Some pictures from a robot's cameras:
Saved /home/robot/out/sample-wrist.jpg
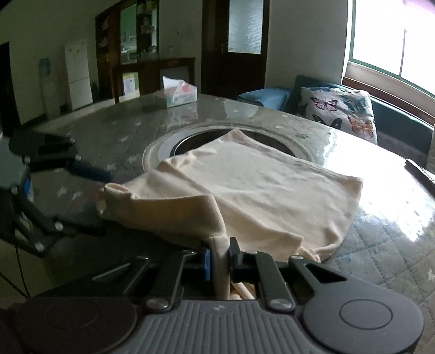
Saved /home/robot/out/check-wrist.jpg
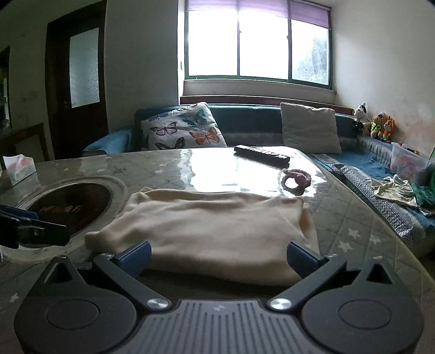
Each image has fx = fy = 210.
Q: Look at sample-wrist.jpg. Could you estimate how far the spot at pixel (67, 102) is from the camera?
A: roughly 342.2 cm
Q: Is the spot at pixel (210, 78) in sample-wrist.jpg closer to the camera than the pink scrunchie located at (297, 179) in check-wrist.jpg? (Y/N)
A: N
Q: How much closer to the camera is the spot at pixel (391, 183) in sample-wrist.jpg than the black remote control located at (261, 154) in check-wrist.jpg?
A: 22.8 cm
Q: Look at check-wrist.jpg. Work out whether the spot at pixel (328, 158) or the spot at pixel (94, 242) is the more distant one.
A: the spot at pixel (328, 158)
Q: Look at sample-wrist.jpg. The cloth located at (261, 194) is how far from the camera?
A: roughly 28.0 cm
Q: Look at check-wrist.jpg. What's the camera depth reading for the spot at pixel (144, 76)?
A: roughly 182.2 cm
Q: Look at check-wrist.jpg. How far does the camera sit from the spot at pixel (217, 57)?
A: roughly 244.0 cm
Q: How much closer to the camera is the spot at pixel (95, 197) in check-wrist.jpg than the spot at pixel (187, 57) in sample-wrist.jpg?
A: 201.1 cm
